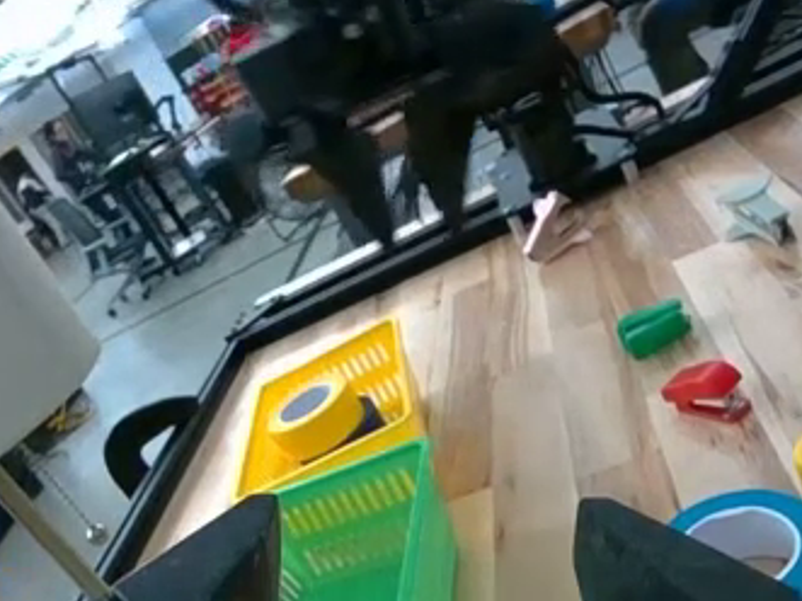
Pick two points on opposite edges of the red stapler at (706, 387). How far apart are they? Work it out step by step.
True span ≈ 3.5 cm
Edge pixels: (669, 380), (743, 395)
Span in pixels = √((743 − 669)² + (395 − 380)²) = 76 px
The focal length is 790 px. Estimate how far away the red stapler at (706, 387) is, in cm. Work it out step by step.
Distance = focal length × true span / span in pixels = 790 × 3.5 / 76 = 36.4 cm
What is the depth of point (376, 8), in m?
0.38
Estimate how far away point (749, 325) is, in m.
0.42
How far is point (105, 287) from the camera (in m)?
4.45
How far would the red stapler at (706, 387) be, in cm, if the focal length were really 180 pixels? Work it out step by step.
Distance = focal length × true span / span in pixels = 180 × 3.5 / 76 = 8.3 cm
